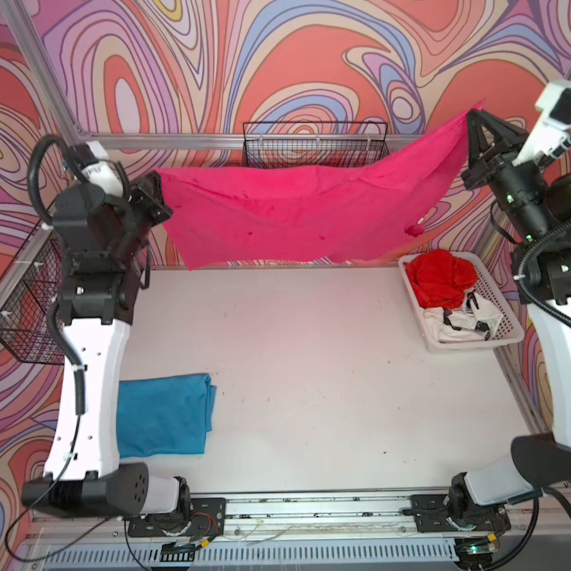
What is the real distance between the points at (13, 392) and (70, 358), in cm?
44.4
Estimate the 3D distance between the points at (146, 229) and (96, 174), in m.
0.097
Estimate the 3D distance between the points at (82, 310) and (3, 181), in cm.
48.0
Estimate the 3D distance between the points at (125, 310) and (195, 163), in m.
0.673
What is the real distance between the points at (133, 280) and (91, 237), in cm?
7.6
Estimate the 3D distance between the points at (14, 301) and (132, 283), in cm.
37.5
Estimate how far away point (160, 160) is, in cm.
98.1
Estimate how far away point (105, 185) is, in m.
0.509
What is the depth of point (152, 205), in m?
0.523
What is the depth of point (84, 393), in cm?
39.7
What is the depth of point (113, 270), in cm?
45.9
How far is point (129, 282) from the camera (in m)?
0.455
